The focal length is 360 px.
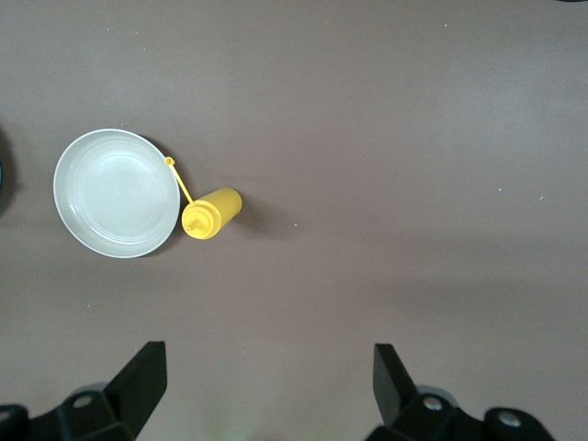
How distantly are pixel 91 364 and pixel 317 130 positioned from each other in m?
0.565

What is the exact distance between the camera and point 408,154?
0.526 m

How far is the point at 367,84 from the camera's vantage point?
509 mm

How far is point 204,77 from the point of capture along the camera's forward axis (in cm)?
51.8

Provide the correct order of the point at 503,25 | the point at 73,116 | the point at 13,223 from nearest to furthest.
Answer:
1. the point at 503,25
2. the point at 73,116
3. the point at 13,223

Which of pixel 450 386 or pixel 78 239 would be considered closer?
pixel 78 239

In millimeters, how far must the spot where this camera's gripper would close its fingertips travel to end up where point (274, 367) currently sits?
486

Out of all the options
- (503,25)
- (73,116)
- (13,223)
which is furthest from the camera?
(13,223)

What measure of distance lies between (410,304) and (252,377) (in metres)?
0.298

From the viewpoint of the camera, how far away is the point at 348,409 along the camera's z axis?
620mm

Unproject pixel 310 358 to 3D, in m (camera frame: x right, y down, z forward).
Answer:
(0.023, 0.233, 0.604)

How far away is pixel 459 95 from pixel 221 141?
353mm

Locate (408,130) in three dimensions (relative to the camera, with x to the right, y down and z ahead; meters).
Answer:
(0.164, -0.134, 0.519)

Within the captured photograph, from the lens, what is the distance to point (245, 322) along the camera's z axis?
595mm

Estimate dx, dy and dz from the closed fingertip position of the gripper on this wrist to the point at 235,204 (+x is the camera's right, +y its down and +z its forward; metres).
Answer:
(-0.077, -0.085, 0.351)

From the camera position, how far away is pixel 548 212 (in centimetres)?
53.4

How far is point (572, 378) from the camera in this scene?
587mm

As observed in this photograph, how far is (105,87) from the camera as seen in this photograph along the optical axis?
0.529m

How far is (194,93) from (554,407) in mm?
781

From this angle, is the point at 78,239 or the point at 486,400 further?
the point at 486,400

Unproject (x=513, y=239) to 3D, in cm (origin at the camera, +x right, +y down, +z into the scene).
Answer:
(33.5, 2.7, 54.5)

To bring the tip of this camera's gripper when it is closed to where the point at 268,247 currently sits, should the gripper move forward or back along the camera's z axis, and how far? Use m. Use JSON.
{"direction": "forward", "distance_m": 0.402}

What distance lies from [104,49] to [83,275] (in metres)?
0.361

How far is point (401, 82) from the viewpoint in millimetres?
506

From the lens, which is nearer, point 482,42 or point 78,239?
point 482,42

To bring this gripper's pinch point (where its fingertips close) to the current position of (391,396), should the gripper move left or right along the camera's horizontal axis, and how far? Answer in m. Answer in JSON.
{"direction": "right", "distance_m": 0.043}

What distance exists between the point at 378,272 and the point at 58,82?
570 millimetres
